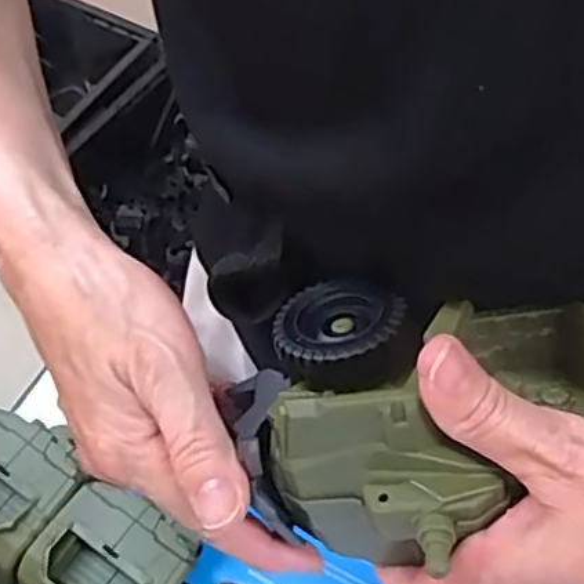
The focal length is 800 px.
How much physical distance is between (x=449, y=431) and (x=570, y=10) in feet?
0.364

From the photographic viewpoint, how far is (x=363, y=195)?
0.240 m

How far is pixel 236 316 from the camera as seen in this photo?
0.365 meters

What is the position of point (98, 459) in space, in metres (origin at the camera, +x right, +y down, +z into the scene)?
(-0.065, 0.057, 0.266)

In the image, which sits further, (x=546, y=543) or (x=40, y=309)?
(x=40, y=309)

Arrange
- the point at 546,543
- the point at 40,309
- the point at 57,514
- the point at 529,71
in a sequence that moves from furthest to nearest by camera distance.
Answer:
the point at 57,514 → the point at 40,309 → the point at 546,543 → the point at 529,71

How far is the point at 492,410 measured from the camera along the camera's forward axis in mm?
219

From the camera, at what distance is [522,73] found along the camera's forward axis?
6.87 inches

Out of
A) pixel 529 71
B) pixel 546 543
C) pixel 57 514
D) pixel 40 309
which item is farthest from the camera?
pixel 57 514

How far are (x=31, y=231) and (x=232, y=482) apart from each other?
11.0 centimetres

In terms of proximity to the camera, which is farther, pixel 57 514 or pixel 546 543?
pixel 57 514

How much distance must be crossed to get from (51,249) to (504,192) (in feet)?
0.506

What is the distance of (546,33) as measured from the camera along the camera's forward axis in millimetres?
168

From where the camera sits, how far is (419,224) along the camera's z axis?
0.233 m

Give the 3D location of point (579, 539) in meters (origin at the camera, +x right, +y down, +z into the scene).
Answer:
(0.076, 0.065, 0.202)

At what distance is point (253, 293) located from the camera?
354mm

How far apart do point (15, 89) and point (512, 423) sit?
22.6 centimetres

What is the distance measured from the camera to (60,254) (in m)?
0.277

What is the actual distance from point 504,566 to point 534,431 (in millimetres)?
40

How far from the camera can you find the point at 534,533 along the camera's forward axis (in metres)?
0.213

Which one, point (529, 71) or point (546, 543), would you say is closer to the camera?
point (529, 71)

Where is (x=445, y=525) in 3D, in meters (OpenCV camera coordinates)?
(0.045, 0.068, 0.226)

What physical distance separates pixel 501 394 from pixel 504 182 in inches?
2.37
